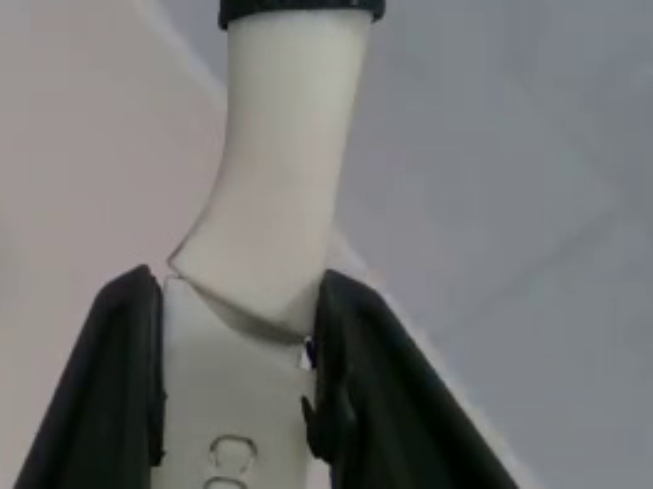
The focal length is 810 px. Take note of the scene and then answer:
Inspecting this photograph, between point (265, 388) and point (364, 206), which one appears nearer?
point (265, 388)

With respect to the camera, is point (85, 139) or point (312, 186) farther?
point (85, 139)

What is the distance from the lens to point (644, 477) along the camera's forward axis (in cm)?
60.5

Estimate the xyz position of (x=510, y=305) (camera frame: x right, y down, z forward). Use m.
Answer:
(0.132, 0.047, 0.628)

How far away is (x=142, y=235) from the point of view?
474mm

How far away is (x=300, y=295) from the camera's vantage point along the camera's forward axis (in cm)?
11.7

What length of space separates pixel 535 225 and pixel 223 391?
515 mm

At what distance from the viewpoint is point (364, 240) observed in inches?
26.38

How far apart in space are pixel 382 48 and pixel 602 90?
0.516 ft

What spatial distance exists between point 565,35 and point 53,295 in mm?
365

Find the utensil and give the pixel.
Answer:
(288,171)

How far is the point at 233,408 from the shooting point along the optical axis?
0.376 feet

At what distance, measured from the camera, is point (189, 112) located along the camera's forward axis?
577 millimetres

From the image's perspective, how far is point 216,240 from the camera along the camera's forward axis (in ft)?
0.376

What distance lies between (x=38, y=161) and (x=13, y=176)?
23 mm

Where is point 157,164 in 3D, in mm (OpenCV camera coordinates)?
(-111, -52, 521)

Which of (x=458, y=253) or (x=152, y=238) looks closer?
(x=152, y=238)

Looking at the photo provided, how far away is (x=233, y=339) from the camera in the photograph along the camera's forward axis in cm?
11.4
